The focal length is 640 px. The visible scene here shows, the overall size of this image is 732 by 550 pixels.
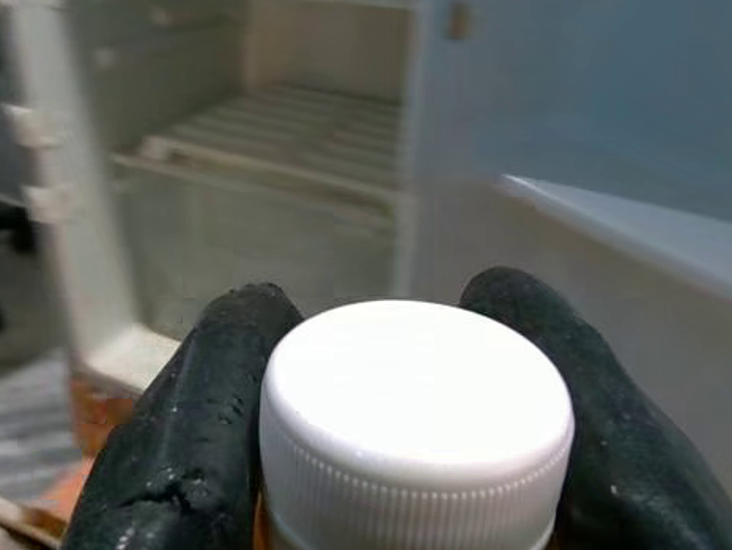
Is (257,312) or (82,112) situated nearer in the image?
(257,312)

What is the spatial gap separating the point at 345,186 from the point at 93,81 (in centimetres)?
27.9

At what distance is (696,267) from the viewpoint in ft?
0.701

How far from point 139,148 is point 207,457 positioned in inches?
26.01

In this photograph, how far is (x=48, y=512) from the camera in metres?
0.774

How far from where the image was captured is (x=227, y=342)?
7.0cm

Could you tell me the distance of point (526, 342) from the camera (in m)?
0.068

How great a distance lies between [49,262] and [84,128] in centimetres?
14.6

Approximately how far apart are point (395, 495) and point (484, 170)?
0.237 m

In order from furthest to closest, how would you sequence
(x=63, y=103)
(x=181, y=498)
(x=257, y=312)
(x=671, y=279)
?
(x=63, y=103) > (x=671, y=279) > (x=257, y=312) > (x=181, y=498)

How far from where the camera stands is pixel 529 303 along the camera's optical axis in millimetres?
80

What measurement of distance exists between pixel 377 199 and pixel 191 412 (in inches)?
19.90

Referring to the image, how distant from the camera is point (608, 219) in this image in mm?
236

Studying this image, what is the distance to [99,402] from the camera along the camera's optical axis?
773 millimetres

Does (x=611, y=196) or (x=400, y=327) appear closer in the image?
(x=400, y=327)

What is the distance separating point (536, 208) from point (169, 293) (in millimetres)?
573

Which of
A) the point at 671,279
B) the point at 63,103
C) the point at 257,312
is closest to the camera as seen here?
the point at 257,312

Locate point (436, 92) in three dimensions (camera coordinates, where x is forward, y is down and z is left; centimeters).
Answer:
(27.4, -7.8, -3.0)

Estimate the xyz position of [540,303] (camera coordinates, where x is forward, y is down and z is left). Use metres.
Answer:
(0.080, 0.003, -0.022)

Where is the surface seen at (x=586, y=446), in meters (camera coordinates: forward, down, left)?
(0.061, 0.016, -0.021)

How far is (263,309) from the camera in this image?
7.7 centimetres

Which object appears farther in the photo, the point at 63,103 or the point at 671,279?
the point at 63,103

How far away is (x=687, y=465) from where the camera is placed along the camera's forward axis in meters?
0.060
